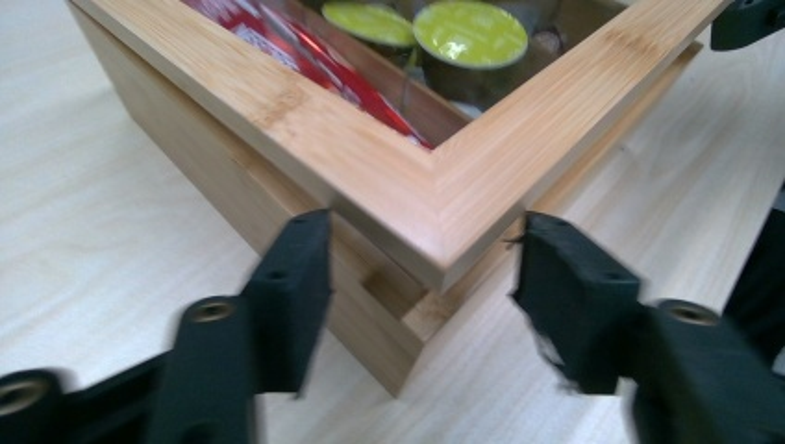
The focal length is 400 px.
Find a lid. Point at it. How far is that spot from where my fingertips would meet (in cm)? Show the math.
Where the fingertips would meet: pixel (426, 248), depth ≈ 11.4 cm
Lid: pixel (469, 32), depth ≈ 18.4 cm
Ahead = object depth − fingertip depth = 18.4 − 11.4 = 7.0 cm
Right of the fingertips ≈ 2.6 cm
Down from the fingertips ≈ -9.5 cm
Distance = √(ahead² + right² + down²) = √(7.0² + 2.6² + (-9.5)²) = 12.1 cm
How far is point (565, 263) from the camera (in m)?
0.076
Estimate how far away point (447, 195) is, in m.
0.090
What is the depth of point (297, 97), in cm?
11.1
